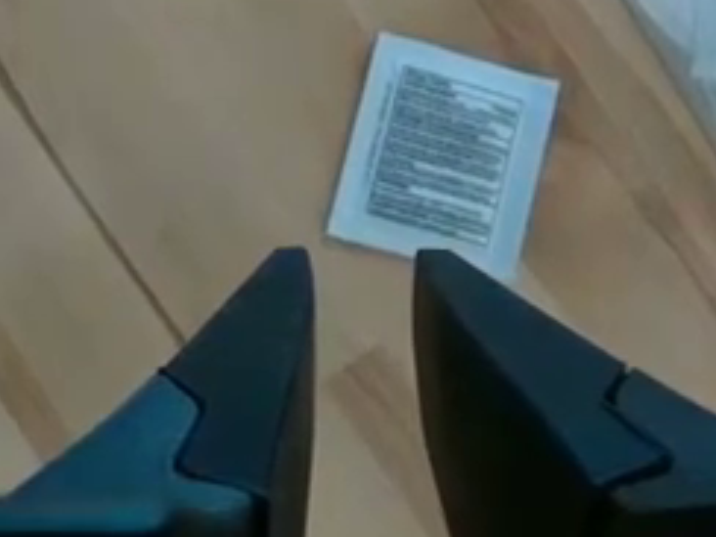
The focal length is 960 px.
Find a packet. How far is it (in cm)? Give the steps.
Location: (444, 145)
Edge pixels: (351, 133), (539, 180)
Size in pixels = sqrt((539 - 351)**2 + (180 - 133)**2) = 194 px
Real size ~ 5.2 cm
Distance = focal length * real size / size in pixels = 960 * 5.2 / 194 = 25.7 cm
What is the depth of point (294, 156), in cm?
25.1
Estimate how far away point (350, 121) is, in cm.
25.3
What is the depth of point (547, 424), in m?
0.07
